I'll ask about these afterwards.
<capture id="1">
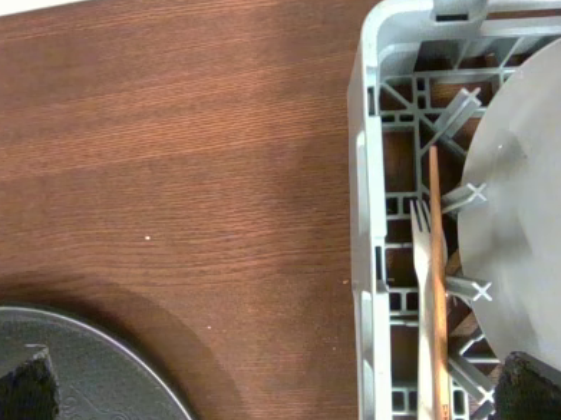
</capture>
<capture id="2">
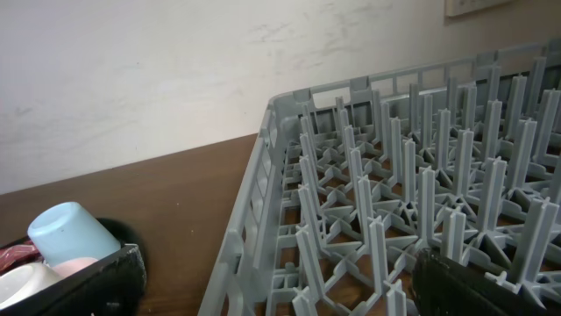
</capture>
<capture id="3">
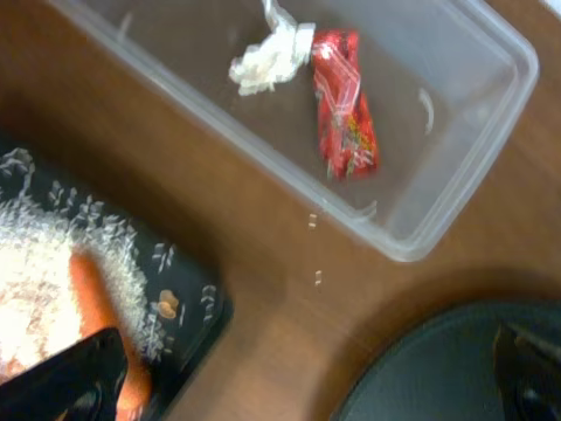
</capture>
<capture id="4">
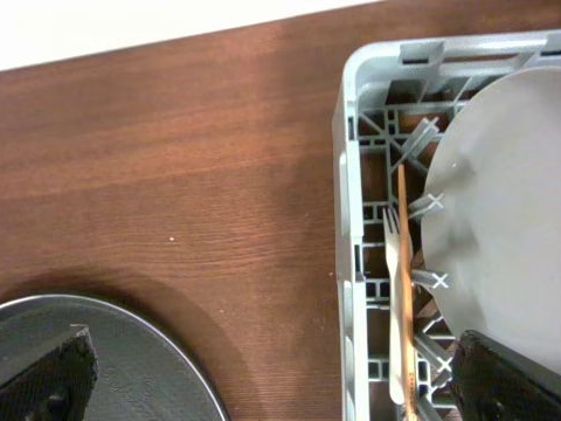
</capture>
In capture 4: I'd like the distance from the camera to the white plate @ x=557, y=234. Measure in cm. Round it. 22
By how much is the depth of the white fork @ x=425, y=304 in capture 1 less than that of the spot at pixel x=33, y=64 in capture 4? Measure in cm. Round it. 11
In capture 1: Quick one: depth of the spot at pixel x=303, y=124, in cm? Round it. 37
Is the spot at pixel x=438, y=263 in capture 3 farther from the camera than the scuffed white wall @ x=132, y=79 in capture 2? No
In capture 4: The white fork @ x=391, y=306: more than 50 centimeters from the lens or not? No
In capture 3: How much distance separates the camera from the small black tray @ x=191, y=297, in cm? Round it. 32
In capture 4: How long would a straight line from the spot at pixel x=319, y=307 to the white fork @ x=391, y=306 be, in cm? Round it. 7
